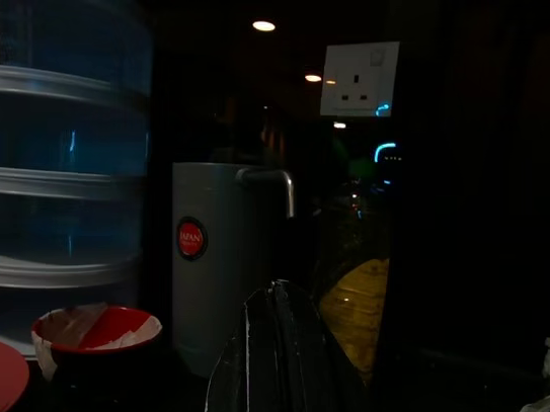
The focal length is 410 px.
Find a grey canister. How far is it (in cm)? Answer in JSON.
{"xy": [227, 207], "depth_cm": 44.2}
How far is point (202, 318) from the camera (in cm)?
46.4
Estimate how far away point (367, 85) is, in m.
0.484
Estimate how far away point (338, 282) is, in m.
0.469
